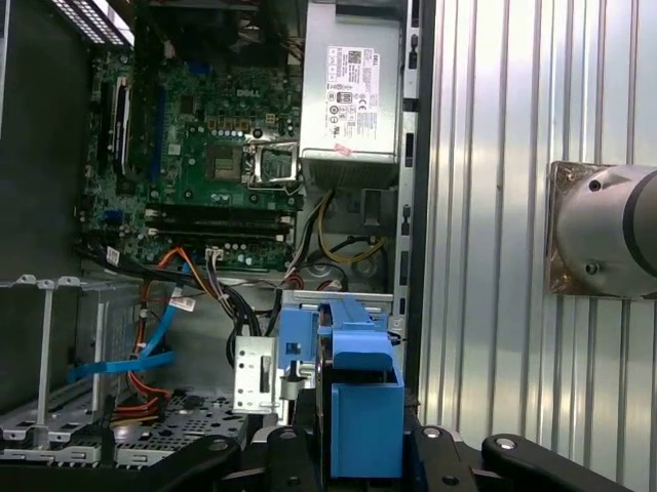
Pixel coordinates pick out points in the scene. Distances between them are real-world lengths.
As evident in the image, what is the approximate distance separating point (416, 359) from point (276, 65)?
33.0 centimetres

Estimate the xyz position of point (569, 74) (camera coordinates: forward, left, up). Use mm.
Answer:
(495, -299, 217)

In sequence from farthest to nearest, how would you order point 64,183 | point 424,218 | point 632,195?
1. point 64,183
2. point 632,195
3. point 424,218

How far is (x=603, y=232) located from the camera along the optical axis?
0.42m

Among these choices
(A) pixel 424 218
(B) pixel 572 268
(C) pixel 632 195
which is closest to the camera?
(A) pixel 424 218

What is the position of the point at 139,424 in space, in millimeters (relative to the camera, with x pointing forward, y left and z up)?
(323, 150, -140)

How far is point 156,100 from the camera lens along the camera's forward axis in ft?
1.47

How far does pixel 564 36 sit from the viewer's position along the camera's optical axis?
496 mm

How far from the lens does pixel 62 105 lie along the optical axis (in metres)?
0.41

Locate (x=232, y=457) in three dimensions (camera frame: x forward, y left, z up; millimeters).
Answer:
(104, 24, -53)

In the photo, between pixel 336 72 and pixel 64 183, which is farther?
pixel 64 183

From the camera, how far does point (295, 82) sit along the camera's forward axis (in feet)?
1.54

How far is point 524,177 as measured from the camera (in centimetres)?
48.9

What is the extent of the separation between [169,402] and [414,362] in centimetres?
27.8

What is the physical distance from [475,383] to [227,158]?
15.48 inches

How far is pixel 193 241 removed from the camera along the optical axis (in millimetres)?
455

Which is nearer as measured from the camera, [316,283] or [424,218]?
[424,218]

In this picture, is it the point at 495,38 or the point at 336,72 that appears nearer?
the point at 336,72

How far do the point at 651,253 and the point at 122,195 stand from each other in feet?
1.78

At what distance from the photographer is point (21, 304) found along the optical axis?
37.1cm

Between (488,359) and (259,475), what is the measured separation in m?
0.44

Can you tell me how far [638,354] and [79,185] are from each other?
68.1 cm

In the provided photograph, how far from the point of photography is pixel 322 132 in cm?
32.5
